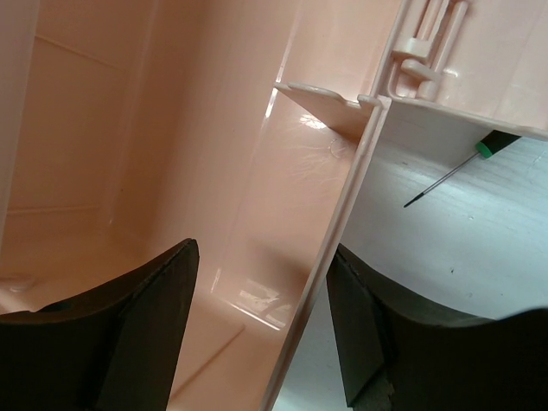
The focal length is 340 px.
point (270, 97) to the compartment wall at (344, 214) dist:
14 cm
which farther point (333, 250) or point (61, 131):
point (61, 131)
greater camera distance (point (396, 296), the compartment wall at (344, 214)):
the compartment wall at (344, 214)
